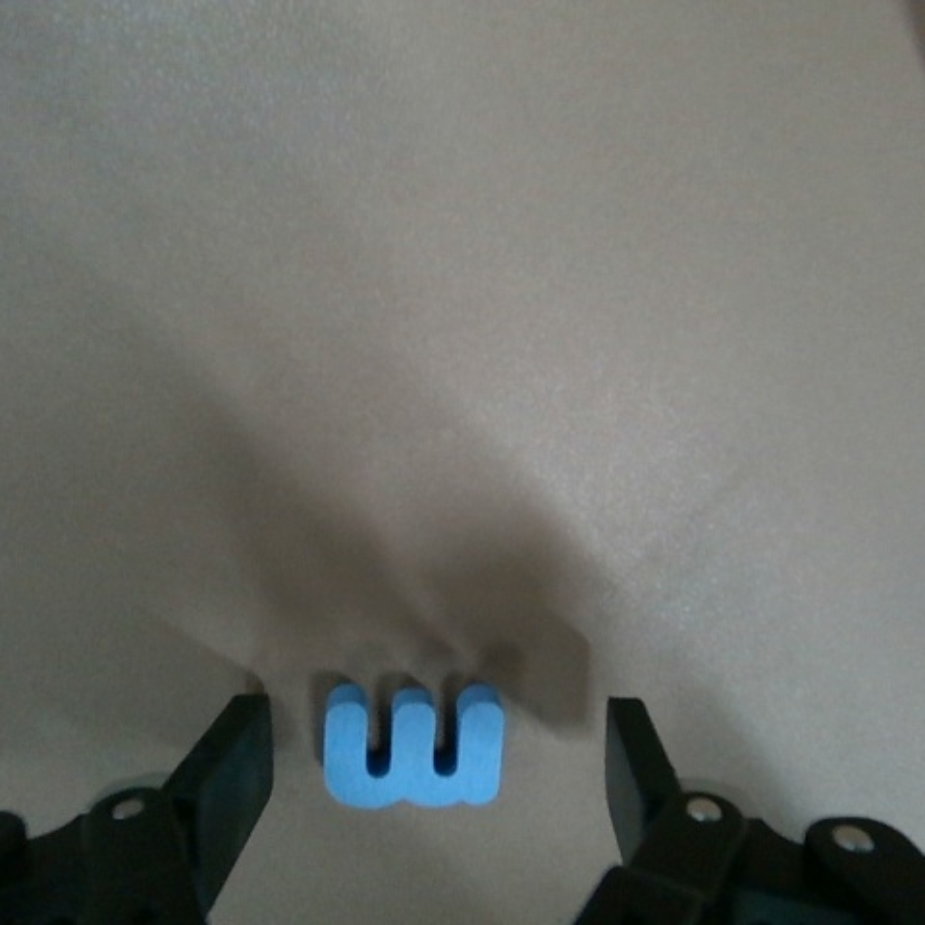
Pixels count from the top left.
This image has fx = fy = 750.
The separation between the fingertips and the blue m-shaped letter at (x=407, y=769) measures 0.013m.
